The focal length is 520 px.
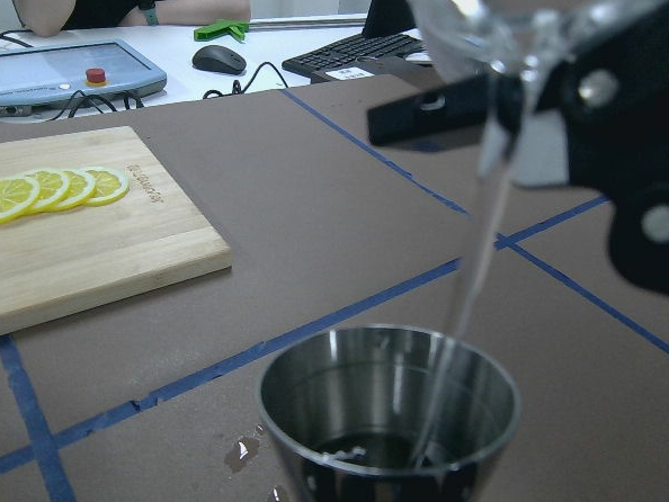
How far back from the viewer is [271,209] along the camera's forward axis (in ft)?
1.584

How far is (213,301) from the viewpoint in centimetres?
37.7

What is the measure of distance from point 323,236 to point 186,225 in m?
0.117

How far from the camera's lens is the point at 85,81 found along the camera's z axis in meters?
0.842

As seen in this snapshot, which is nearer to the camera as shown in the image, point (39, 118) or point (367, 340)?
point (367, 340)

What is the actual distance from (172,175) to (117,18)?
0.930 m

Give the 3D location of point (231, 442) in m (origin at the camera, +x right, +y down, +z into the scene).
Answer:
(-0.057, 0.106, 0.288)

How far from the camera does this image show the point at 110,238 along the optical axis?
0.391m

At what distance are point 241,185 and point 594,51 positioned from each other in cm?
44.7

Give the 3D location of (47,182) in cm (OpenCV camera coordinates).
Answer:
(-23.1, -5.5, 42.0)

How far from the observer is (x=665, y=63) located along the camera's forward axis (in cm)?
7.9

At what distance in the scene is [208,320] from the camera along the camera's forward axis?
36.1cm

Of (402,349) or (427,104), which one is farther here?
(402,349)

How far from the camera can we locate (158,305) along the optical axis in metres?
0.366

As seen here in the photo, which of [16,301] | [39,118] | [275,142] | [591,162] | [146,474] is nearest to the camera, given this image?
[591,162]

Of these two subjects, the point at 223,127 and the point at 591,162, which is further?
the point at 223,127

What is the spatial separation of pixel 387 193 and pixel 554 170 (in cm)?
44.6

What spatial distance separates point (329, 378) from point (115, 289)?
27.0cm

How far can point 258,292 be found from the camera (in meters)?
0.390

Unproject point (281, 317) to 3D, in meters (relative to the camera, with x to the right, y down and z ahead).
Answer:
(-0.038, 0.048, 0.371)

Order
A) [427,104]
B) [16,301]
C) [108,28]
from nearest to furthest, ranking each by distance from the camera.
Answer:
[427,104] → [16,301] → [108,28]

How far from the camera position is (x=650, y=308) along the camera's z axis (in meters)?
0.432

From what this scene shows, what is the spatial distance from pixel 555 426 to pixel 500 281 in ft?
0.457
